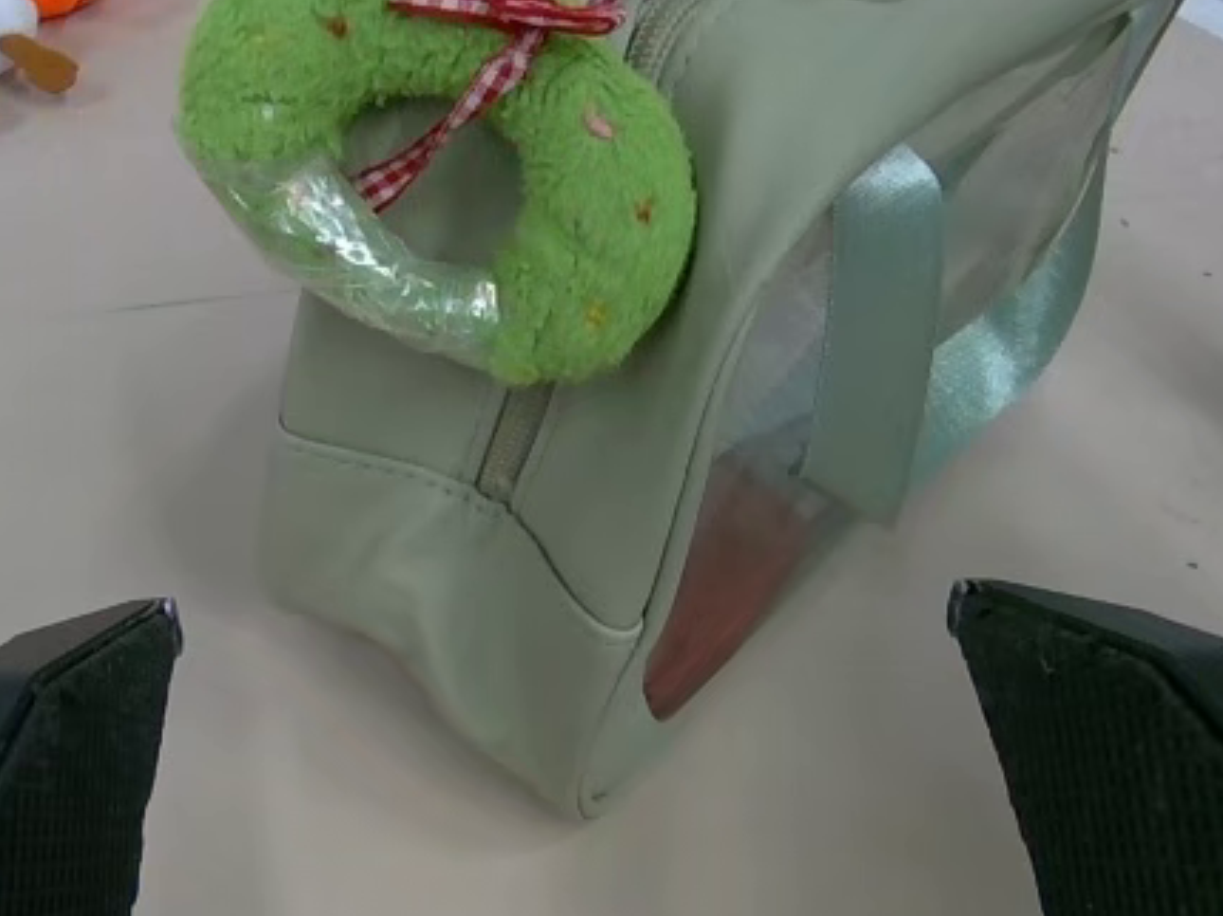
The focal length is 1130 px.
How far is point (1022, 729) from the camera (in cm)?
9.1
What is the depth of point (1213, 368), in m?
0.421
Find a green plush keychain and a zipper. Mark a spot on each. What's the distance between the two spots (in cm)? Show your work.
Green plush keychain: at (339, 21), depth ≈ 16.0 cm
Zipper: at (669, 7), depth ≈ 16.9 cm
Offset across the image ≈ 4.9 cm
Depth offset = 16.9 - 16.0 = 0.9 cm
Straight-line distance = sqrt(offset across the image^2 + depth offset^2) = sqrt(4.9^2 + 0.9^2) = 5.0 cm
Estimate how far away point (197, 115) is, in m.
0.166
